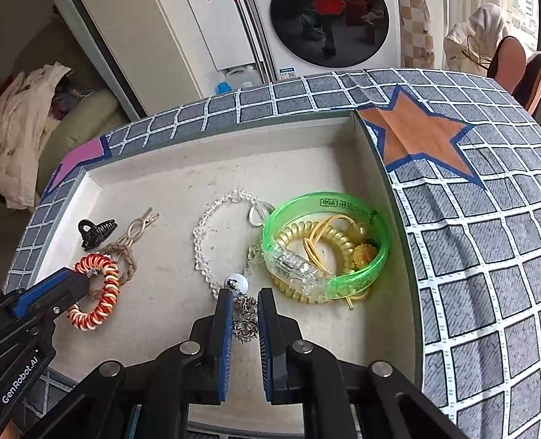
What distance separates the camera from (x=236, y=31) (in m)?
0.915

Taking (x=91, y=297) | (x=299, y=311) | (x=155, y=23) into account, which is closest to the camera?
(x=299, y=311)

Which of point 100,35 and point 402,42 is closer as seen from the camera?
point 100,35

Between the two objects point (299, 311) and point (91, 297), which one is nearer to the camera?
point (299, 311)

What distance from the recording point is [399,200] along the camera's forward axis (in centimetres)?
17.4

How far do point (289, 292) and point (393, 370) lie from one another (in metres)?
0.084

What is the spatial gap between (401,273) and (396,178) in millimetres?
95

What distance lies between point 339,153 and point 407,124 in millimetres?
86

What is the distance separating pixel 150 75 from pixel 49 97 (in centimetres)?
44.0

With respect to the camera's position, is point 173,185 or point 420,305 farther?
point 173,185

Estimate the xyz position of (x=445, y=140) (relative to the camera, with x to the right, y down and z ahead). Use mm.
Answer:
(169, -76, 200)

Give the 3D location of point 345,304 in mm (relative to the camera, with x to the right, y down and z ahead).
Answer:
(44, 47, 139)

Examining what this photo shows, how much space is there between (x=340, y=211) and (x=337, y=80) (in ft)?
0.694

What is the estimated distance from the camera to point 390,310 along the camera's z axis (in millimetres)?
126

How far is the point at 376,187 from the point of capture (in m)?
0.159

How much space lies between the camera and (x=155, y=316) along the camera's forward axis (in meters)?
0.155

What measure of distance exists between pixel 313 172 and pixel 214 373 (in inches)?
6.58

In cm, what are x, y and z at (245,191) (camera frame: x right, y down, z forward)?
(-2.0, -2.2, 20.4)

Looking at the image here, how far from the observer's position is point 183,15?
2.456 ft

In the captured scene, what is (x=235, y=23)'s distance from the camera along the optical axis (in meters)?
0.882

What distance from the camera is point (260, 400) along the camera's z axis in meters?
0.116

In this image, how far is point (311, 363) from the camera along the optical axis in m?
0.071

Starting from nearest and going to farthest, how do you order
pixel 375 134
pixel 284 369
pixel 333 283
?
pixel 284 369, pixel 333 283, pixel 375 134
